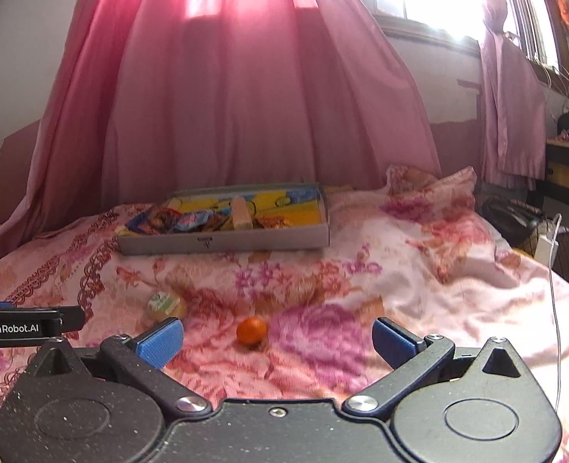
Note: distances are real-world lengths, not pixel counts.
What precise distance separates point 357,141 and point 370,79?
201mm

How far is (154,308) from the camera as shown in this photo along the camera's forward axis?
1.116 ft

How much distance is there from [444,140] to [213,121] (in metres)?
0.65

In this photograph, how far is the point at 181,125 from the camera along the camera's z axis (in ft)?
2.37

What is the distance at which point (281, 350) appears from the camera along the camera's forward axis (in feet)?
1.03

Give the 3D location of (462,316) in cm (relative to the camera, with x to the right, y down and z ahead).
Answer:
(23.3, 10.5, 31.7)

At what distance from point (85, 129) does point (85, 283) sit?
45.6 cm

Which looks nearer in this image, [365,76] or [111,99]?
[365,76]

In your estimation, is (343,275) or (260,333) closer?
(260,333)

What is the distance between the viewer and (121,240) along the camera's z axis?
43.2 centimetres

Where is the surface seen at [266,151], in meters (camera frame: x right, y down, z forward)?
(-0.045, -0.207, 0.740)

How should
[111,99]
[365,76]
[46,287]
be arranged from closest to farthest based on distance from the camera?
[46,287] → [365,76] → [111,99]

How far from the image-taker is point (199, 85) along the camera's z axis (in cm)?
69.2

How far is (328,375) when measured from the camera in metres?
0.28

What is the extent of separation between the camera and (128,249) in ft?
1.43

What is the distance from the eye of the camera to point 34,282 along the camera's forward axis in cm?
39.5

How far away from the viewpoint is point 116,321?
347mm

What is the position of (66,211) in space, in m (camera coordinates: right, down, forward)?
(-0.608, -0.067, 0.650)

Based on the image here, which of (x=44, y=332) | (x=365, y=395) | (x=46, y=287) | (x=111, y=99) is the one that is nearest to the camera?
(x=365, y=395)

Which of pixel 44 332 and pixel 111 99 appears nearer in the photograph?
pixel 44 332

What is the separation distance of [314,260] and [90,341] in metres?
0.33

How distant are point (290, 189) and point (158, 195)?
375 millimetres

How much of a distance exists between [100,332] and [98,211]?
556mm
